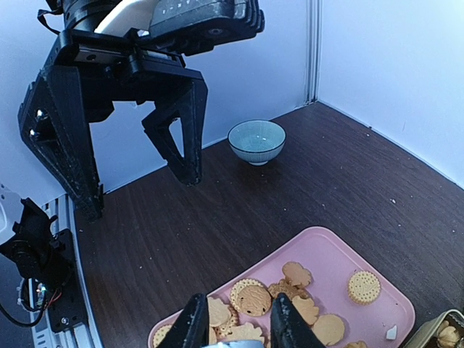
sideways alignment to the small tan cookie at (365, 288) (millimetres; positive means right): 171
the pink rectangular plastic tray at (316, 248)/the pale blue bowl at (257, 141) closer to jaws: pink rectangular plastic tray
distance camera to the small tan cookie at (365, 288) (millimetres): 273
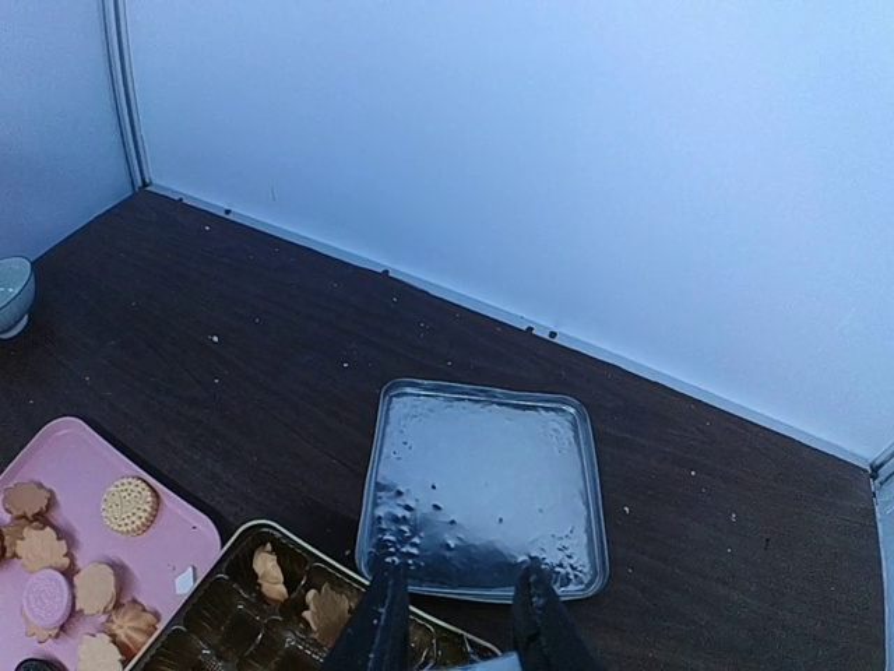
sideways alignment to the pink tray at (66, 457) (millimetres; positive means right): -334
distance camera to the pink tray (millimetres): 301
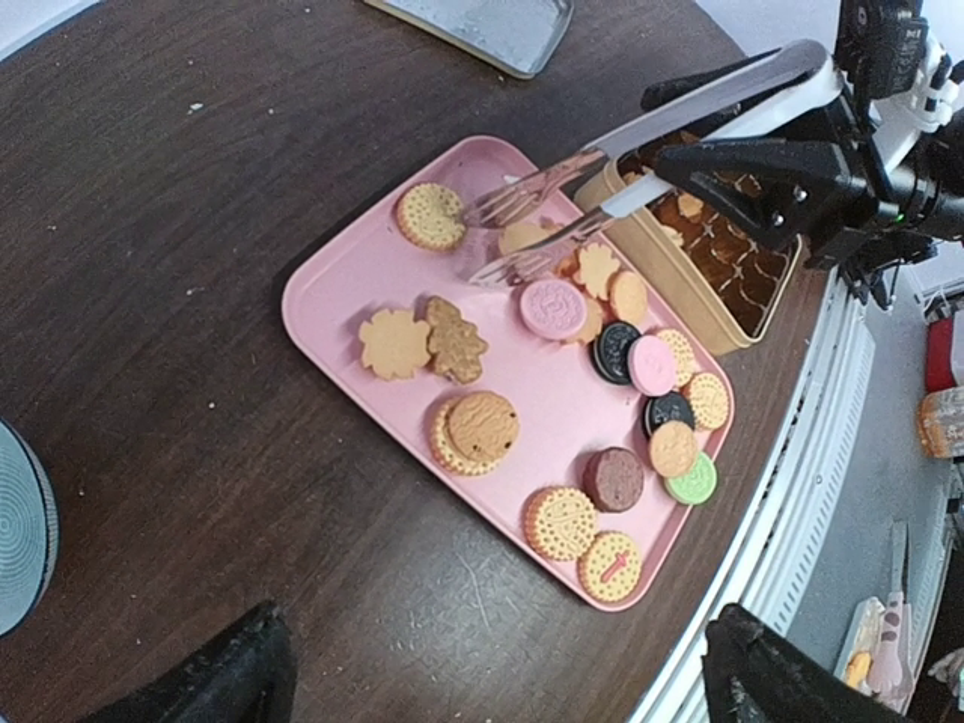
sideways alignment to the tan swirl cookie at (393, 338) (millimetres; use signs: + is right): -61
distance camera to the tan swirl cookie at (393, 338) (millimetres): 285
